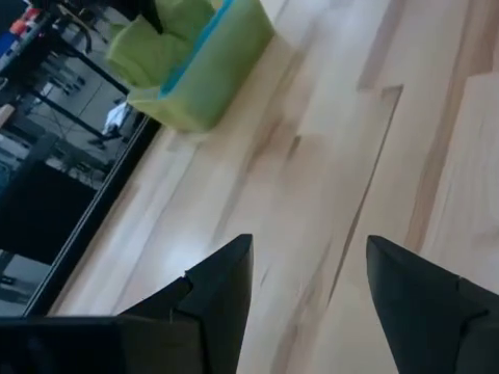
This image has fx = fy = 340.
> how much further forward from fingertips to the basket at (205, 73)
Around 28.4 centimetres.
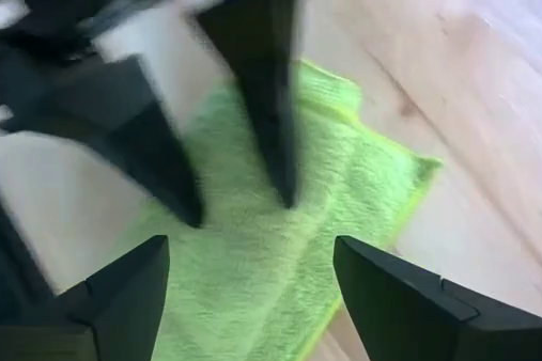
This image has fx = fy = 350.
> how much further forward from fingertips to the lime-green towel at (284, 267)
Around 4.2 centimetres.
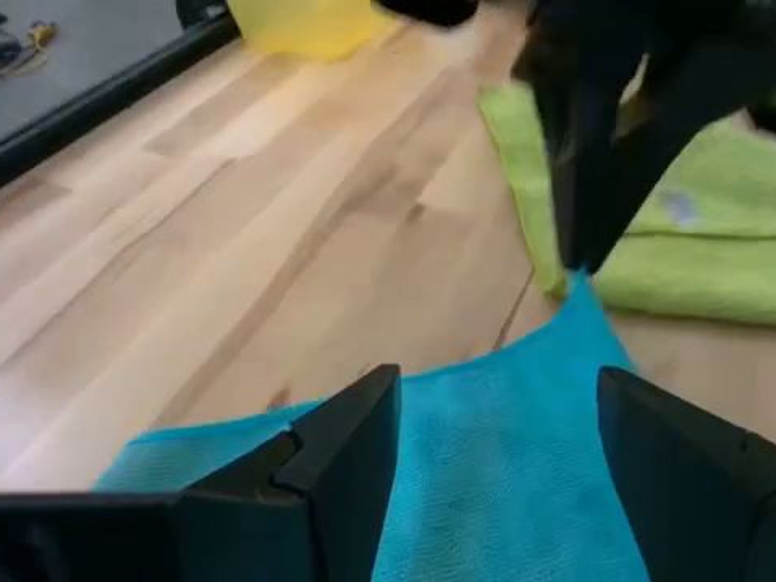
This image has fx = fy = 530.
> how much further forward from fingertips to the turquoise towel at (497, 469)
Around 8.0 centimetres.
